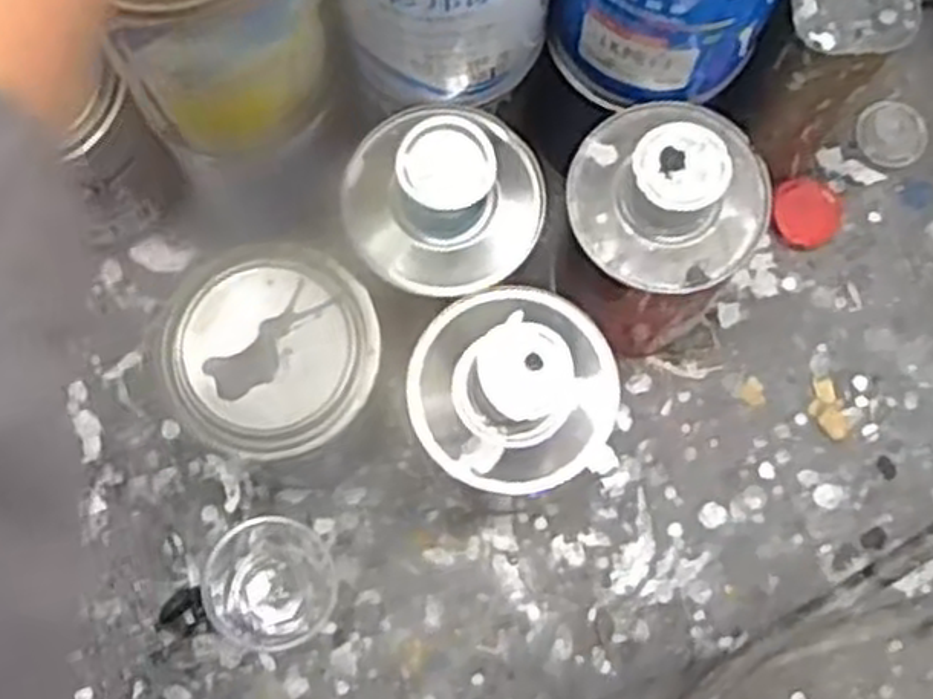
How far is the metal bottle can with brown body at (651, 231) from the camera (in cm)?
57.9
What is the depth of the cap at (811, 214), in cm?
66.6
